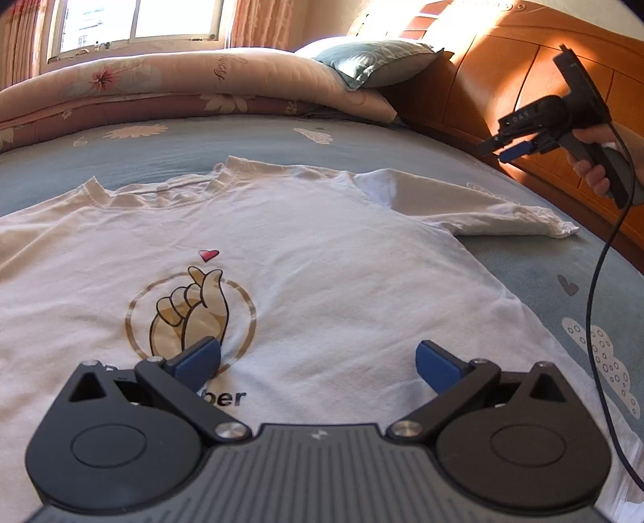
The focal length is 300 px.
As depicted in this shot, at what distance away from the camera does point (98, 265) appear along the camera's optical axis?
0.563 feet

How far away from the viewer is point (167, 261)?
0.618 feet

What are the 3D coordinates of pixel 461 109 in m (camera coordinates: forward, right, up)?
(0.781, 0.457, 0.520)

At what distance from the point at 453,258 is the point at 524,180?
2.106 feet

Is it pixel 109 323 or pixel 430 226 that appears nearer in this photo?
pixel 109 323

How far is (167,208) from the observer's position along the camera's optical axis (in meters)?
0.249

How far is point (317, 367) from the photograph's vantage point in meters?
0.141

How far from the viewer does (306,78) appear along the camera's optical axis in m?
0.737

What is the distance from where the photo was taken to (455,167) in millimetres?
596

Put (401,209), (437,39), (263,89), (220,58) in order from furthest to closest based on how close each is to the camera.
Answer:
(437,39) → (263,89) → (220,58) → (401,209)

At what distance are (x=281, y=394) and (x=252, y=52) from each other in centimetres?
91.9

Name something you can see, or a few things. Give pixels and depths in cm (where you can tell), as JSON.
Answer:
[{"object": "grey-green pillow", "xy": [374, 60], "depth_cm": 76.2}, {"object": "rolled floral quilt", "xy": [169, 89], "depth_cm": 60.8}, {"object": "white T-shirt", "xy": [330, 258], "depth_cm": 21.7}, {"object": "black cable", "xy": [589, 310]}, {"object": "wooden headboard", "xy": [523, 68], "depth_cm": 56.6}]

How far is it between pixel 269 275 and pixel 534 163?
79.0 centimetres

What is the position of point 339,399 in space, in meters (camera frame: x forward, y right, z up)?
(0.128, 0.010, -0.058)

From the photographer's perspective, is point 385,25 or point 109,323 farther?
point 385,25

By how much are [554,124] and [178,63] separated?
81.2cm

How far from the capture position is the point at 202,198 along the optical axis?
0.890 feet

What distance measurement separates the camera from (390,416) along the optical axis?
12.4 cm
